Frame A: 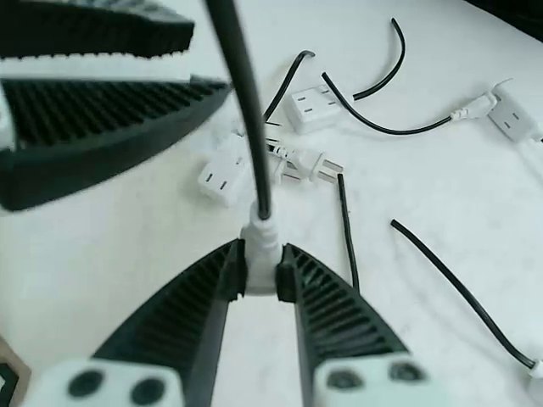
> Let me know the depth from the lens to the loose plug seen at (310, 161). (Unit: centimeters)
30.3 centimetres
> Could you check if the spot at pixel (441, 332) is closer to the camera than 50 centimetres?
yes
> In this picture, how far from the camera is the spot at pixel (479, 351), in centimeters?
25.6 centimetres
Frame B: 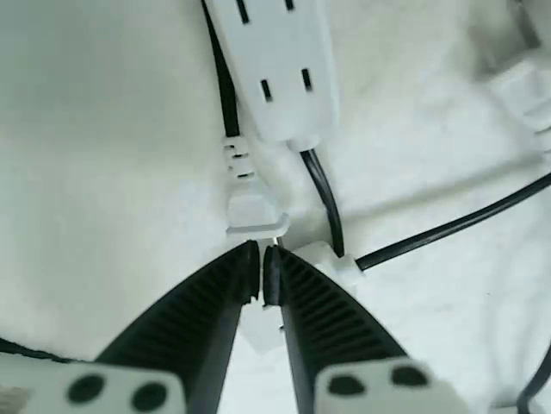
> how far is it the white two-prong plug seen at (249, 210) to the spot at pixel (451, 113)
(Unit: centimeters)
7.6 centimetres
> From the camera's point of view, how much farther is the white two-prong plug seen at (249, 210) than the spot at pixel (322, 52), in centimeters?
2.9 centimetres
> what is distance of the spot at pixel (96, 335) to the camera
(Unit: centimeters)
19.1 centimetres
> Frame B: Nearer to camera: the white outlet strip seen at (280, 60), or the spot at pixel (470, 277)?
the white outlet strip seen at (280, 60)
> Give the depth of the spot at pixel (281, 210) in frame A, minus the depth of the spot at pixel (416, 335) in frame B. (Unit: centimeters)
10.5 centimetres
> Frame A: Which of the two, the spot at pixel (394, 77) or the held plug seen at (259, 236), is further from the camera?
the spot at pixel (394, 77)
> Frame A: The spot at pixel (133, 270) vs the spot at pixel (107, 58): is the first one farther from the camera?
no
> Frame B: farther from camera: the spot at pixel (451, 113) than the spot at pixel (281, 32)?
yes
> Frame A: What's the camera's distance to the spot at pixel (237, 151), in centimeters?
28.1 centimetres
